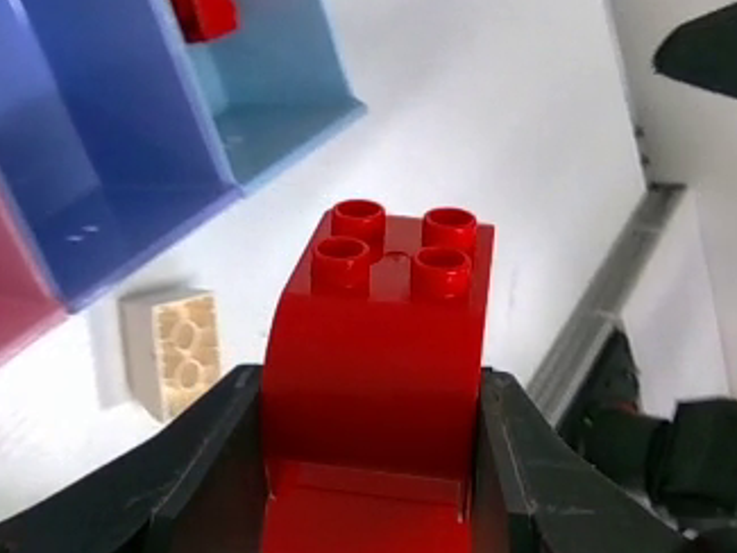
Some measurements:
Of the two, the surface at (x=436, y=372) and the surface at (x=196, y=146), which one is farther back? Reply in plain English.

The farther one is the surface at (x=196, y=146).

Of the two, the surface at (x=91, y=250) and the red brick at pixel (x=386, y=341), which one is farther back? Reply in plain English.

The farther one is the surface at (x=91, y=250).

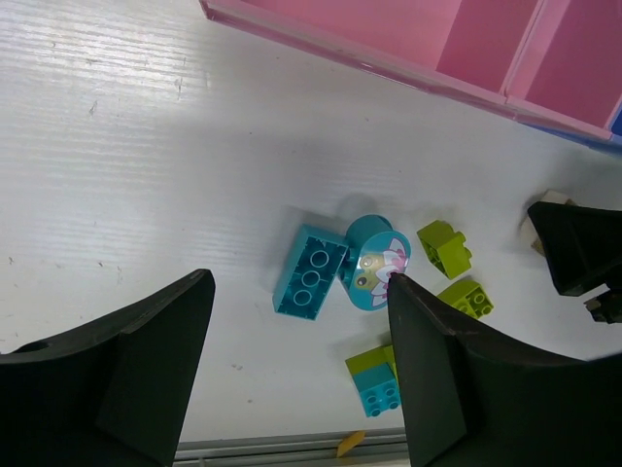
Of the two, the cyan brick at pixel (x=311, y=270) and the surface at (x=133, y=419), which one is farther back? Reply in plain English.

The farther one is the cyan brick at pixel (x=311, y=270).

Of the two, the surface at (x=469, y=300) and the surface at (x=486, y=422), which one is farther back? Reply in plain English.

The farther one is the surface at (x=469, y=300).

